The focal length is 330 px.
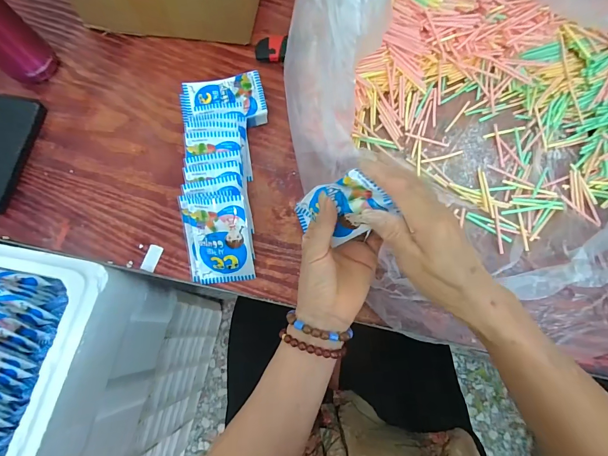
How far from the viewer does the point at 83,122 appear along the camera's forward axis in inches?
18.22

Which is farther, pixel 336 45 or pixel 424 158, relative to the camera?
pixel 424 158

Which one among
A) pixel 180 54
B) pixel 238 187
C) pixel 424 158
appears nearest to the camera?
pixel 238 187

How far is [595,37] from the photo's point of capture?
1.471 feet

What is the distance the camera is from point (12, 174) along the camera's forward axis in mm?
439

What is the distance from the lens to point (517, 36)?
1.431ft

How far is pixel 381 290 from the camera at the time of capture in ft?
1.227

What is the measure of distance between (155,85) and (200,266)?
0.941 ft

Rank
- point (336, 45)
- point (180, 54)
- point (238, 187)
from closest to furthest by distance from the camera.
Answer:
point (336, 45) → point (238, 187) → point (180, 54)

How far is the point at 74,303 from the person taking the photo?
1.221 ft

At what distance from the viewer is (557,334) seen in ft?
1.231

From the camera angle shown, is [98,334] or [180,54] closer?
[98,334]

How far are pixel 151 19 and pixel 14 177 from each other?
0.282 metres

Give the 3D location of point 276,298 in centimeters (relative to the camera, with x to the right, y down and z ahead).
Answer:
(-3.2, 8.3, 39.4)

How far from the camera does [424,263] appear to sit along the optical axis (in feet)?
0.843

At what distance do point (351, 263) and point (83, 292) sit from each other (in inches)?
11.93

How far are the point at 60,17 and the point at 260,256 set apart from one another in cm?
49.6

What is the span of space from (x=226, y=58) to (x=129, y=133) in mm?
180

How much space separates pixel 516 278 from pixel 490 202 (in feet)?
0.321

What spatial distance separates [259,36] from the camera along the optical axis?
0.510 m

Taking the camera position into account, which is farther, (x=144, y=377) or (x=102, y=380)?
(x=144, y=377)

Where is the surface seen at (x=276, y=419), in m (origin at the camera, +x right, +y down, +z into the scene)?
(-0.024, 0.168, 0.292)

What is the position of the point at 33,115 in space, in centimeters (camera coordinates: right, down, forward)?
(-37.2, -15.6, 45.8)
